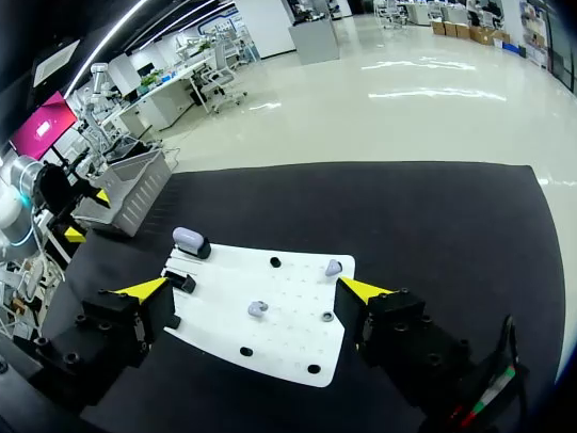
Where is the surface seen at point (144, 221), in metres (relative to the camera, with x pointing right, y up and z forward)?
(-0.335, -0.016, 0.453)

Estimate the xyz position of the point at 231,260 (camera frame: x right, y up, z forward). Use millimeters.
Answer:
(-80, -65, 315)

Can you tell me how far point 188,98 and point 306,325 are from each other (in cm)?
437.2

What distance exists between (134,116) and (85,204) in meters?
4.045

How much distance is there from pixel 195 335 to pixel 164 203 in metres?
0.335

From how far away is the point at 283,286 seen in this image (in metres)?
0.270

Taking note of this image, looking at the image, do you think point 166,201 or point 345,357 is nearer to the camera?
point 345,357

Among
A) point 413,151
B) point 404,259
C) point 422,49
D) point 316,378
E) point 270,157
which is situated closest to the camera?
point 316,378

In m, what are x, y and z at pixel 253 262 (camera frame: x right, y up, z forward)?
(-0.047, -0.064, 0.303)

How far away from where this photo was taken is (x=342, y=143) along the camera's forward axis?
5.314 feet

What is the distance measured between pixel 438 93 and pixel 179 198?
2538 mm

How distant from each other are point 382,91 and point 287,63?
8.029ft

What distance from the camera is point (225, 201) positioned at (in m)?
0.407

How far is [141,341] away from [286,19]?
527.1 cm

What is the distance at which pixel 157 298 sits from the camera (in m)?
0.083

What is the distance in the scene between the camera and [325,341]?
0.215 meters

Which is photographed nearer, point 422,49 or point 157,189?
point 157,189

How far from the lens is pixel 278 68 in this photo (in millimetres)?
3453

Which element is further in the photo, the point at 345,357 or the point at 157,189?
the point at 157,189

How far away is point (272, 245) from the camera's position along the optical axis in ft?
1.045

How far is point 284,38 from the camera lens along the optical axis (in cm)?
373.1

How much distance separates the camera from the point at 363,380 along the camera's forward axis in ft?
0.590

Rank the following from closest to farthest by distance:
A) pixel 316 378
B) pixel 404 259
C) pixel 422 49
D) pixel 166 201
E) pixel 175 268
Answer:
1. pixel 316 378
2. pixel 404 259
3. pixel 175 268
4. pixel 166 201
5. pixel 422 49
